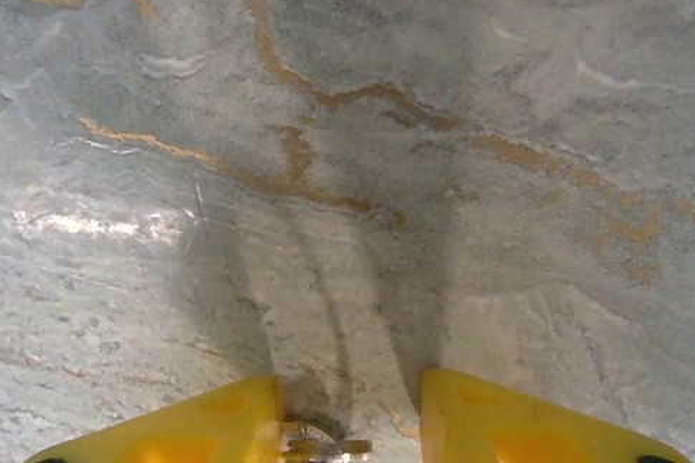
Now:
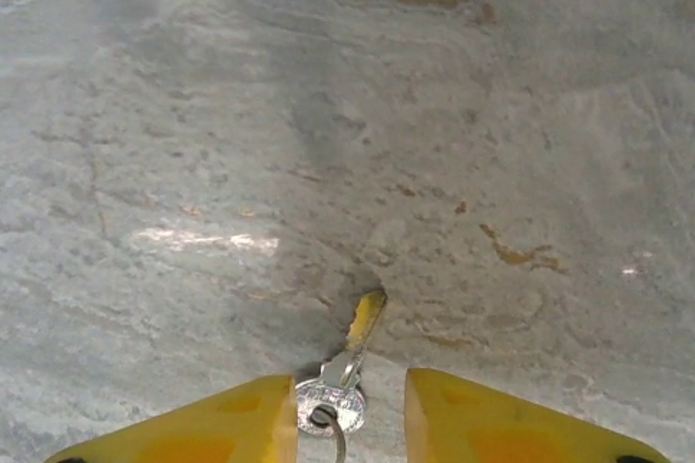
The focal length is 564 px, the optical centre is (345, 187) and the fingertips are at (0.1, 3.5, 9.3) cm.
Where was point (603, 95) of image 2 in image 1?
[503, 300]
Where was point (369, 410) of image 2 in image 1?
out of view
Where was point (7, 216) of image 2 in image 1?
out of view
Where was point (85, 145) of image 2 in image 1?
out of view
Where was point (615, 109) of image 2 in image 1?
[513, 313]
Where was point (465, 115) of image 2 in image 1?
[371, 308]
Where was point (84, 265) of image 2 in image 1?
out of view
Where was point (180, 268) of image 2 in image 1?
[63, 424]
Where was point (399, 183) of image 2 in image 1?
[301, 362]
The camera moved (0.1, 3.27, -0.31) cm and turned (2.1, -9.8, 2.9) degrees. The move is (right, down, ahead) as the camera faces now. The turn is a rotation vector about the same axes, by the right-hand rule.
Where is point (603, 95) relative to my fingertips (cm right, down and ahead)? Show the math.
In image 1: (503, 300)
Lens distortion: small
Without the rotation = (503, 300) rotated by (-2.1, 9.8, -2.9) degrees = (622, 319)
Shift in y = 319 − 95 = 224 px
Pixels from centre = 319 − 187 = 132 px
Depth = (focal length × move down − pixels from centre × move ahead) / shift = (564 × 3.27 − 132 × (-0.31)) / 224 = (1844.28 − (-40.92)) / 224 = 1885.2 / 224 = 8.4 cm
Right of the camera = (x − centre x) × depth / focal length = (603 − 345) × 8.4 / 564 = 3.8 cm
Down from the camera = (y − centre y) × depth / focal length = (95 − 187) × 8.4 / 564 = -1.4 cm
From the fingertips = (right, down, depth) − fingertips = (3.8, -1.4, 8.4) − (0.1, 3.5, 9.3) = (3.7, -4.9, -0.9) cm
Between the fingers? no
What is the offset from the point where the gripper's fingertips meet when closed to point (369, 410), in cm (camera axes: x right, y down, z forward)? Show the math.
In image 1: out of view, so can't triangulate
Estimated depth ≈ 11.0 cm
Right of the camera = (x − centre x) × depth / focal length = (369 − 345) × 11.0 / 564 = 0.5 cm
Down from the camera = (y − centre y) × depth / focal length = (410 − 187) × 11.0 / 564 = 4.3 cm
From the fingertips = (right, down, depth) − fingertips = (0.5, 4.3, 11.0) − (0.1, 3.5, 9.3) = (0.4, 0.8, 1.7) cm
Between the fingers? maybe
